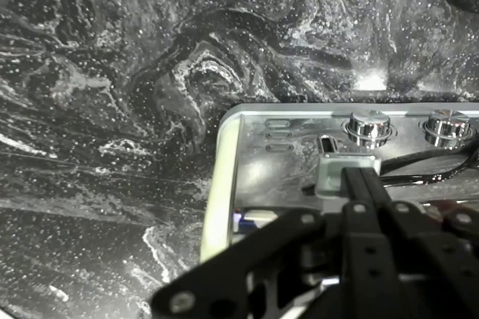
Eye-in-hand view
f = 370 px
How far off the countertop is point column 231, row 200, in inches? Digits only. 5.2
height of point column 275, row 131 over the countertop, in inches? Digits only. 2.2
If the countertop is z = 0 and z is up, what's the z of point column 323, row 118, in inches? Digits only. 1.5
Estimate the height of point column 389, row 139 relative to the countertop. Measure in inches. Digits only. 2.3
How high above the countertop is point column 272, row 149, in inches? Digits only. 3.1
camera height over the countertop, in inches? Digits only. 11.6
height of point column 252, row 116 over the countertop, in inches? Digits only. 1.2
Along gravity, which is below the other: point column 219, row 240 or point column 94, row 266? point column 94, row 266
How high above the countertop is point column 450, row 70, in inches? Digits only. 0.0
